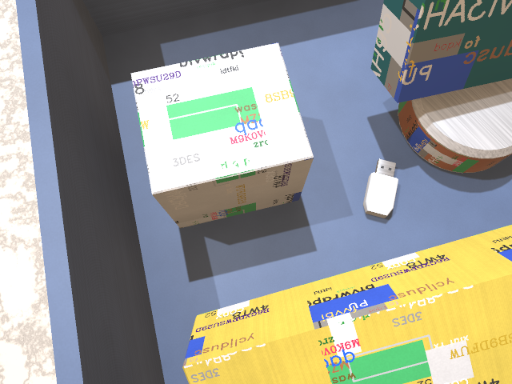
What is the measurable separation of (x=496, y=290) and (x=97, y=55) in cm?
27.7

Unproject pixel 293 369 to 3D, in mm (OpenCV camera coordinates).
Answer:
(14, 67, 156)

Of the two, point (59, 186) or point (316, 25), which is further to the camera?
point (316, 25)

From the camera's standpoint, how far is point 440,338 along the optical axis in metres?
0.15

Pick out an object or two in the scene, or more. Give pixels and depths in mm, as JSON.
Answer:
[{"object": "USB stick", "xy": [381, 190], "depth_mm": 275}]

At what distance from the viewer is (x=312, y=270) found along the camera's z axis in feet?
0.88

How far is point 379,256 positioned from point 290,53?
16.7cm

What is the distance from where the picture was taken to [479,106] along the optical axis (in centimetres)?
26.5

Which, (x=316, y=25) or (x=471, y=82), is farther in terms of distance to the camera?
(x=316, y=25)

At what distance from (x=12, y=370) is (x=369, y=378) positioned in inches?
36.92

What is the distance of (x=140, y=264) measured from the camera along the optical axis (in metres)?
0.26

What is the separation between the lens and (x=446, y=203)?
282mm

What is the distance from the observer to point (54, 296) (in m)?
0.15

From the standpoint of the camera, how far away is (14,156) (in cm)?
99.8

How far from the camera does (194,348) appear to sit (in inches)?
6.50

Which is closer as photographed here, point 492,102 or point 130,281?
point 130,281

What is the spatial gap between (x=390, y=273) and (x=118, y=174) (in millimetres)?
177

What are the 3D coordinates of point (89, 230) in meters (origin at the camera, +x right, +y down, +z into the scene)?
(-0.075, 0.017, 0.185)
